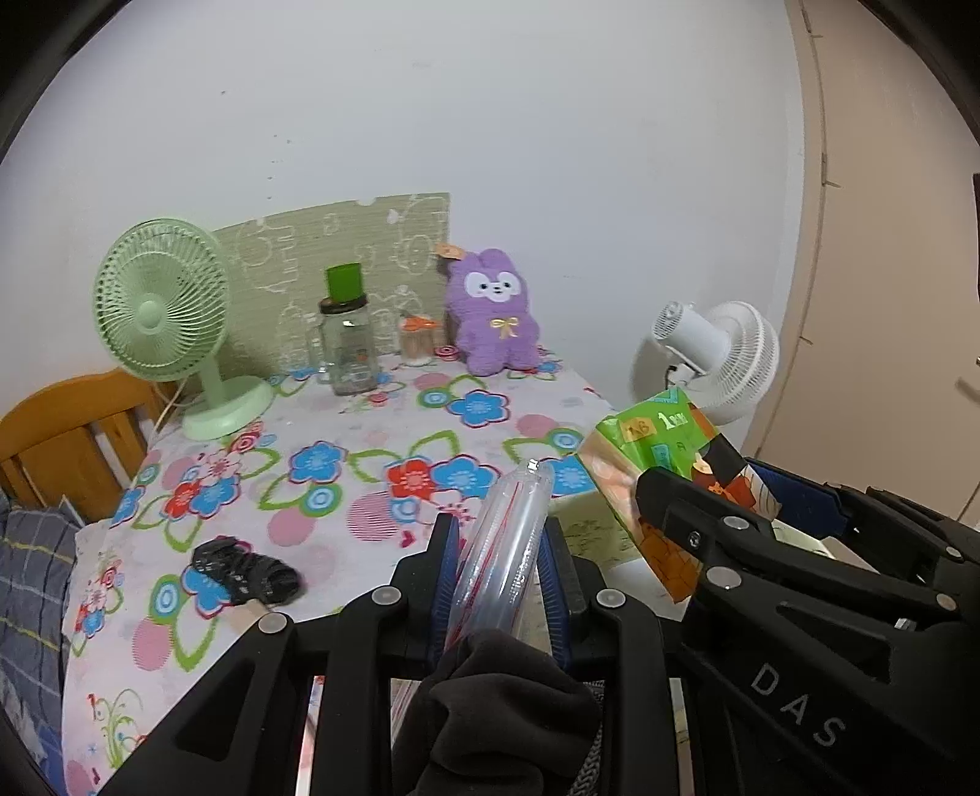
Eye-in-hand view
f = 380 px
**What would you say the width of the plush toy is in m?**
0.128 m.

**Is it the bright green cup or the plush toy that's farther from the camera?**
The plush toy.

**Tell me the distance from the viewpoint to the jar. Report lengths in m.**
0.504 m.

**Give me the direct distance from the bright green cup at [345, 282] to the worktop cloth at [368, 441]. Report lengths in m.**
0.222 m.

